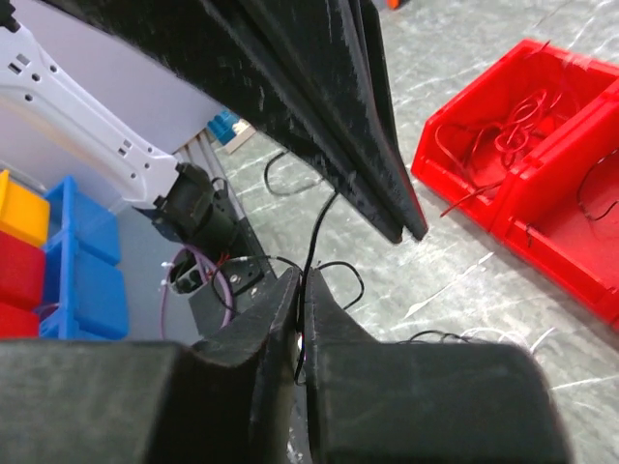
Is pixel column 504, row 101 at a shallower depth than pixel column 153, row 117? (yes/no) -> Yes.
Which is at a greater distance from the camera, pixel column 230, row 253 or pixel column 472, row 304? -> Pixel column 230, row 253.
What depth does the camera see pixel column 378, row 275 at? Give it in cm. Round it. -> Approximately 43 cm.
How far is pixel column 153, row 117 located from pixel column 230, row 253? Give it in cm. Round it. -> Approximately 34 cm.
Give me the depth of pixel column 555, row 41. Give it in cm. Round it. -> Approximately 49 cm.
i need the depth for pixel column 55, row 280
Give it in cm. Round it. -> Approximately 52 cm.
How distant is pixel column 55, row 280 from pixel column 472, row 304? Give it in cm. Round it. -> Approximately 53 cm.
